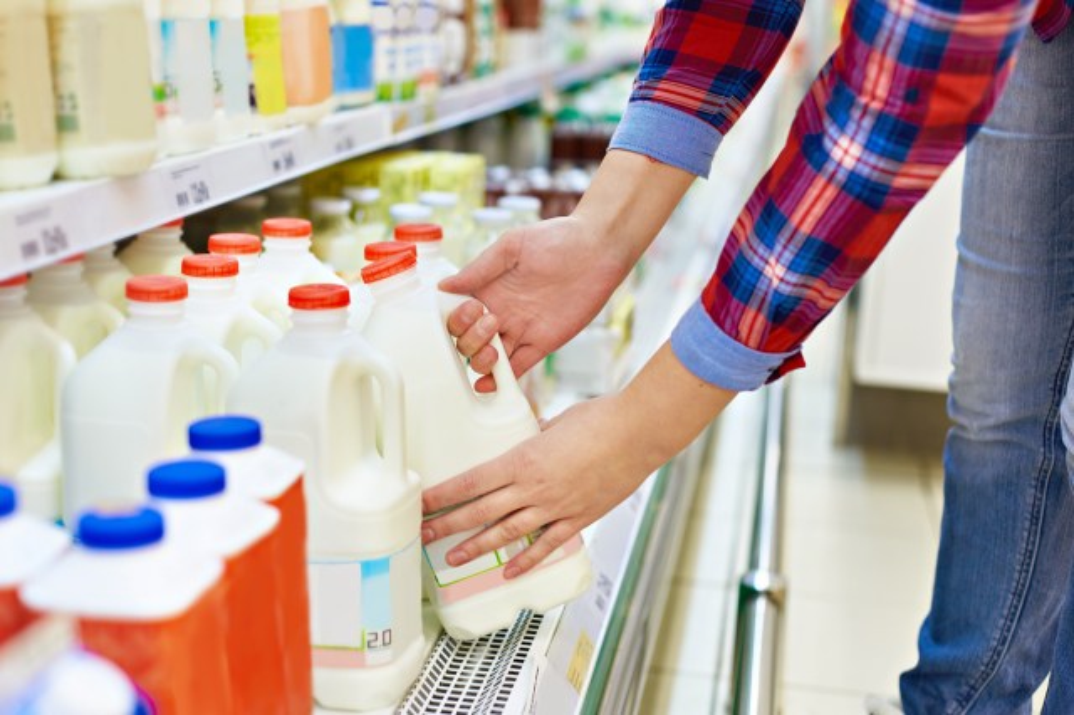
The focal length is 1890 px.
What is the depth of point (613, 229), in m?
1.392
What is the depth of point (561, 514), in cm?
117.7
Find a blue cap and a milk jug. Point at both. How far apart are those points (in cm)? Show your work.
Blue cap: pixel (121, 529), depth ≈ 87.6 cm
Milk jug: pixel (346, 497), depth ≈ 110.9 cm
Offset across the image ≈ 8.1 cm
Depth offset = 110.9 − 87.6 = 23.3 cm
Total distance = √(offset across the image² + depth offset²) = √(8.1² + 23.3²) = 24.7 cm
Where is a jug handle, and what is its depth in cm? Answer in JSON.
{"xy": [388, 405], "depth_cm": 112.0}
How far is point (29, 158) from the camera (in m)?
1.081
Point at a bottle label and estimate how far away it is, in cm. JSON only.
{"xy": [364, 608], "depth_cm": 113.1}
